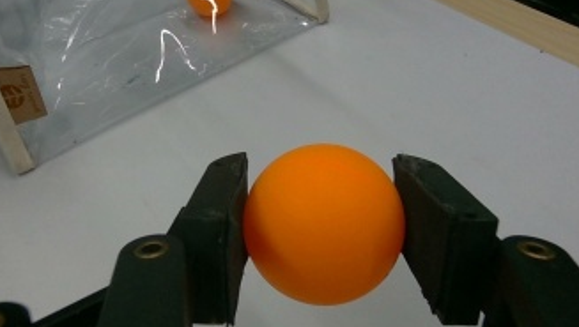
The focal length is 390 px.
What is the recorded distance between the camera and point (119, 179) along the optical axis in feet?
0.717

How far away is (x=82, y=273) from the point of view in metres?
0.183

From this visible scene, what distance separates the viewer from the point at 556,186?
8.39 inches

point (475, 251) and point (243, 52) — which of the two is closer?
point (475, 251)

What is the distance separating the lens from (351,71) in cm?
28.0

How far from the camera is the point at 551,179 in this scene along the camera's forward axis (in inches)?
8.50

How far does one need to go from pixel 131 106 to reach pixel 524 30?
34.4 cm

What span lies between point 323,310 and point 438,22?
26.2 cm

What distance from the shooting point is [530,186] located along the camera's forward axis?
0.699 feet

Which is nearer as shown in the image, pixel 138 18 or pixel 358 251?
pixel 358 251

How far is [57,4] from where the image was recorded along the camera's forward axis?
0.345 meters

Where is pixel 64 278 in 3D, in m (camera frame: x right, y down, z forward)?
(-0.106, 0.055, 0.182)

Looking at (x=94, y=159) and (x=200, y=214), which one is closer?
(x=200, y=214)

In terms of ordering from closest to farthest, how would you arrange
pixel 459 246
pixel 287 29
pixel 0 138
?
pixel 459 246, pixel 0 138, pixel 287 29

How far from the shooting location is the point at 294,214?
7.9 cm

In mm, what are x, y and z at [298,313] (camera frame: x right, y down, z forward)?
(4, 67, 170)

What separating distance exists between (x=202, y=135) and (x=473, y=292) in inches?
7.63

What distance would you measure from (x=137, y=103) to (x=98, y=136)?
3.5 centimetres

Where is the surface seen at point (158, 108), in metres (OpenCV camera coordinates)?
(-0.087, -0.037, 0.256)

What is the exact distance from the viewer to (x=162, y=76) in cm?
27.8

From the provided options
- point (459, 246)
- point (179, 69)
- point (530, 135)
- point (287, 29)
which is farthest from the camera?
point (287, 29)

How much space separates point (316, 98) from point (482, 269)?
0.201m

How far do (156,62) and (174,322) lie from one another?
0.268 m
